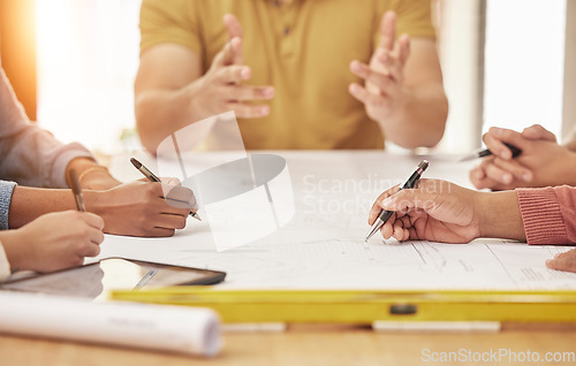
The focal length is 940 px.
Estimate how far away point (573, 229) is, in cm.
113.2
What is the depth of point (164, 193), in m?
1.241
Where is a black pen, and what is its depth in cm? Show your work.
Position in the image: (406, 187)
Edges: (365, 239), (426, 161)
Span in the image = √((426 - 365)² + (239 - 161)²) = 99 px
Real span ≈ 12.0 cm
Depth = focal length · real span / span in the image = 940 · 12.0 / 99 = 113.9 cm
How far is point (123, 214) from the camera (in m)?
1.199
